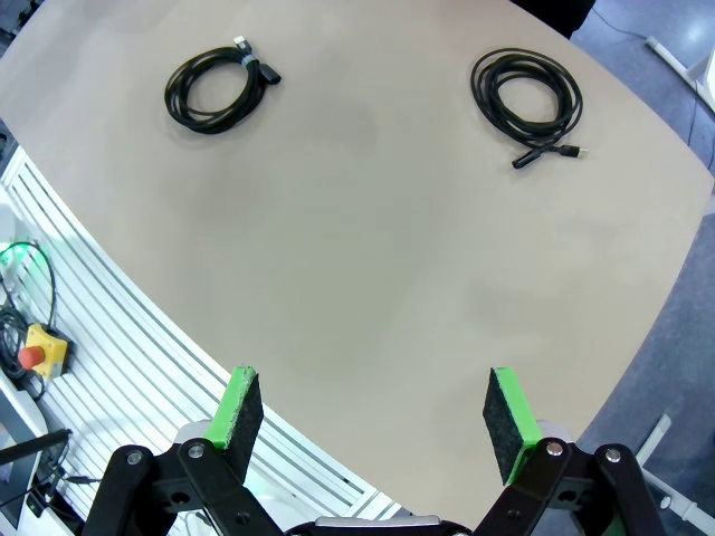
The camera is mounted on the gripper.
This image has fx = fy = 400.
From the camera's point of view, is pixel (354, 37) or pixel (373, 507) farther away? Answer in a sentence. Seen from the camera, of pixel (373, 507) and pixel (354, 37) the further one is pixel (373, 507).
900 mm: is pixel (535, 103) farther than that from the camera? nope
Given 300 mm, is the plug at pixel (570, 151) nearer the camera than that? nope
For this image, determine the depth of pixel (694, 163). (in millimetres) Tell me briefly. The scene depth at pixel (694, 163) is 405 mm.
What's the length of the vector from pixel (368, 45) to the plug at pixel (570, 151), in millimetres? Answer in a sentence. From pixel (368, 45) to the plug at pixel (570, 151) it is 274 mm.
